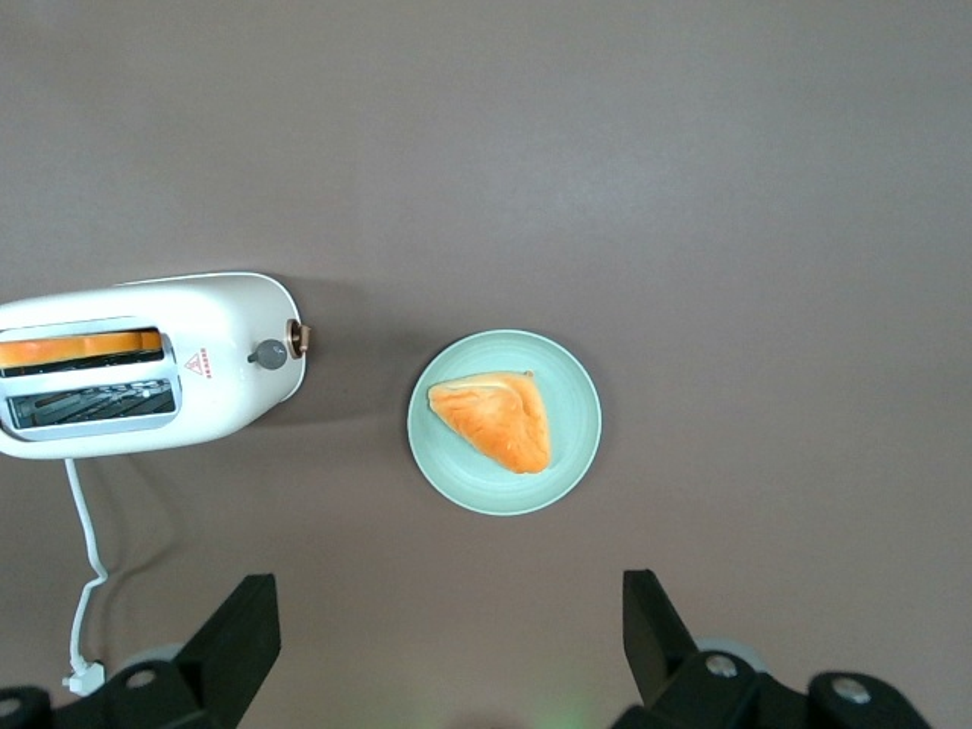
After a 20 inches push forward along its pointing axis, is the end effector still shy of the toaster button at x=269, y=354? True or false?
false
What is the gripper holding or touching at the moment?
Nothing.
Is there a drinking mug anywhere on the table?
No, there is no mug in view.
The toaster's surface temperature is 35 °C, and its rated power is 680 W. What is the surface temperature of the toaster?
The toaster's surface temperature is 35 °C.
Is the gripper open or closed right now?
The gripper is open, with its two fingers wide apart.
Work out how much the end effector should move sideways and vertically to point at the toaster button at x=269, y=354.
left by 6.6 inches and up by 0.9 inches
